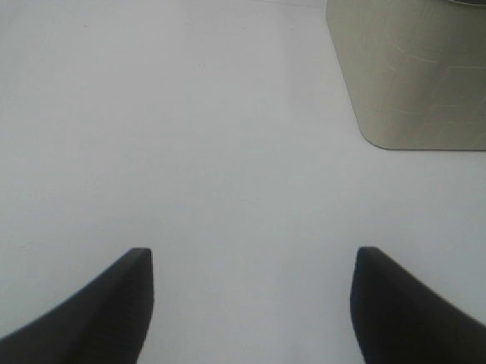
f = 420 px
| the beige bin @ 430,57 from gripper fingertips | 0.32 metres |
